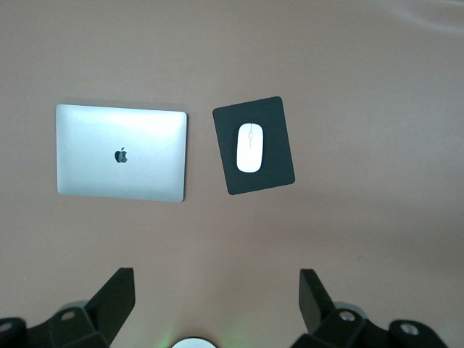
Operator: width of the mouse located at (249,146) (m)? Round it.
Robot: 0.06 m
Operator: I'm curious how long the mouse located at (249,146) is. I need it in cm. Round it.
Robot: 11 cm
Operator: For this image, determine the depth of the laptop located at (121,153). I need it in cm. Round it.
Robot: 66 cm
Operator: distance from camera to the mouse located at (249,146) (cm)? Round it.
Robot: 64 cm
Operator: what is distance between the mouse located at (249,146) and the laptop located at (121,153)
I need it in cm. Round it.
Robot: 30 cm
